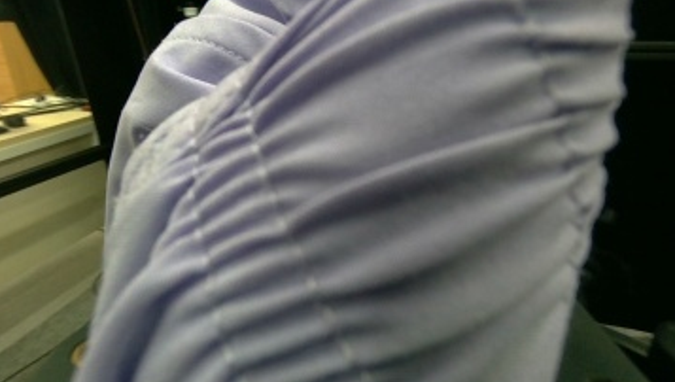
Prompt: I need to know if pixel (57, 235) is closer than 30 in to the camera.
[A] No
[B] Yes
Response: A

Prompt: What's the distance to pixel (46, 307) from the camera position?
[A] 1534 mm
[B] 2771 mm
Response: A

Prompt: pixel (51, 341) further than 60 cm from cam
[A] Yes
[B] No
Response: A

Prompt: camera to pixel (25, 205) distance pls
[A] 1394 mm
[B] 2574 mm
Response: A

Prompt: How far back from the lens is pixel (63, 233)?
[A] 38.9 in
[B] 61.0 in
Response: B

